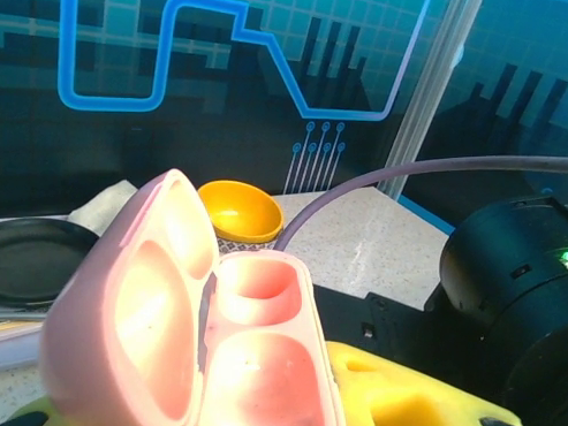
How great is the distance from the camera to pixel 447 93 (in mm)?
873

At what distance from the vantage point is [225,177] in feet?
2.336

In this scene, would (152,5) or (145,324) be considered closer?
(145,324)

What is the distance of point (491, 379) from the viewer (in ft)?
0.441

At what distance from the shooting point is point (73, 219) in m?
0.524

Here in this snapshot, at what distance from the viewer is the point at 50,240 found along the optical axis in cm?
48.7

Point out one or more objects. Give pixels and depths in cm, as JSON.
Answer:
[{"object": "case", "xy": [262, 388], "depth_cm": 6.6}]

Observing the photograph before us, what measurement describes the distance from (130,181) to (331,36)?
1.240ft

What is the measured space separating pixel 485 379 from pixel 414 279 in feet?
1.766

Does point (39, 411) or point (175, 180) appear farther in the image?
point (175, 180)

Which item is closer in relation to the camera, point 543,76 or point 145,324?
point 145,324

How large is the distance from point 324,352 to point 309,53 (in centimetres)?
67.5

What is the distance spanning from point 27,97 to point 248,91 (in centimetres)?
29.8

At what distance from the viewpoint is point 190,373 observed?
62 mm

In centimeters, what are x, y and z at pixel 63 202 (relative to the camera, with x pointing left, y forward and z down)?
(28.6, 56.4, -1.4)

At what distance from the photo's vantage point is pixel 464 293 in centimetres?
15.7

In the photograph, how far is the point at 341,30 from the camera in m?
0.703

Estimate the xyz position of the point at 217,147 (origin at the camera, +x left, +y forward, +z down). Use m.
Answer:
(0.102, 0.672, -0.098)
